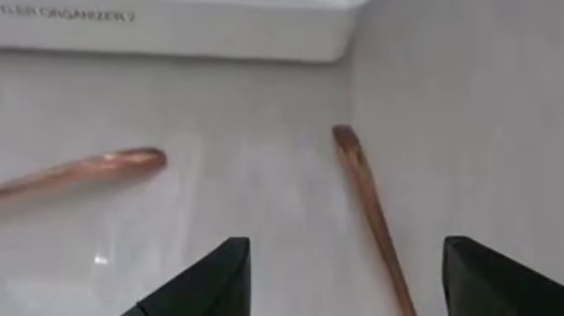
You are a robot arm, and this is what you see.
With a tolerance of 0.05 m, is the gripper pointed at the spoon seen at 374,224?
No.
What's the z-distance of the spoon seen at 374,224 from the camera? In meters, please. Reply in plain English.
Somewhere near 0.259 m.
